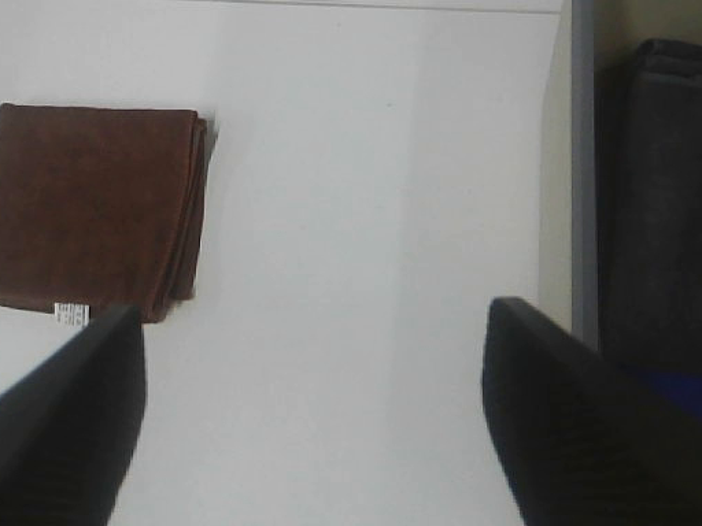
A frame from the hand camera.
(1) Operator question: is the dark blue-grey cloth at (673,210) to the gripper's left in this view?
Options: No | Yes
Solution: No
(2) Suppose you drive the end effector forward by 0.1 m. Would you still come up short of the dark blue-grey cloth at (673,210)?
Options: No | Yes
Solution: Yes
